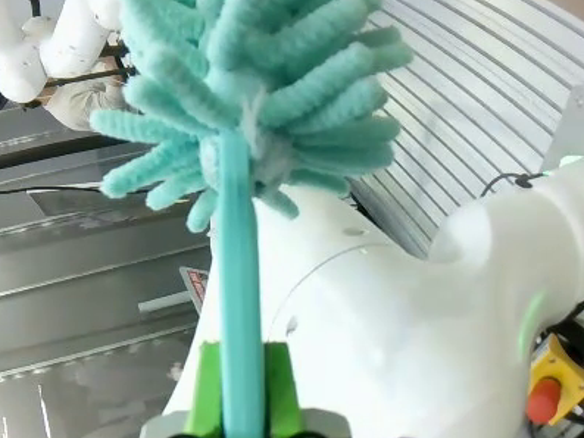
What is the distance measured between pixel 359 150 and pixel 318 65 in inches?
1.15

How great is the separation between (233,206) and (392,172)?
74.3 cm

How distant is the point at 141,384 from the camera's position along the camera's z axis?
2.696m

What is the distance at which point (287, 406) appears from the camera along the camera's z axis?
115 mm

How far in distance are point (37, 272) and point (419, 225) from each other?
2.947m

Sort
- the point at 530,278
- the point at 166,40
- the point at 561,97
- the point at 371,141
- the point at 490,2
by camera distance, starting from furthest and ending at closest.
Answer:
the point at 490,2 > the point at 561,97 > the point at 530,278 > the point at 371,141 > the point at 166,40

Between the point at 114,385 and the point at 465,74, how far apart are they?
2.575 metres

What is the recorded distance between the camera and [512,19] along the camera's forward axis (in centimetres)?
54.6

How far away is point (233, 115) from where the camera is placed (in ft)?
0.441

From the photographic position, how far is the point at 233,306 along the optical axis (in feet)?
0.383

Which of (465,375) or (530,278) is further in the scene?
(530,278)

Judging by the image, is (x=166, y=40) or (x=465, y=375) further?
(x=465, y=375)

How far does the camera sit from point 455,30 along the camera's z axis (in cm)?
63.6

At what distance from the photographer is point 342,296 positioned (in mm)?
272

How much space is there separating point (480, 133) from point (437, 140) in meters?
0.086

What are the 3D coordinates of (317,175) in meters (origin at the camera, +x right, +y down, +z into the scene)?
(0.008, -0.013, 0.162)

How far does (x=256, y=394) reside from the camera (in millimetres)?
112

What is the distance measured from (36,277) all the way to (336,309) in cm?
326.5

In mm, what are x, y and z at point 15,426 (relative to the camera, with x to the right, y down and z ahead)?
(-1423, 1081, 2340)

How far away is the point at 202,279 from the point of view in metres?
1.121

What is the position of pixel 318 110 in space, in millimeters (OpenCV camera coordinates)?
(8, -30, 144)

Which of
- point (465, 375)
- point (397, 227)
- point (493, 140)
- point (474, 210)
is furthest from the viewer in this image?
point (397, 227)
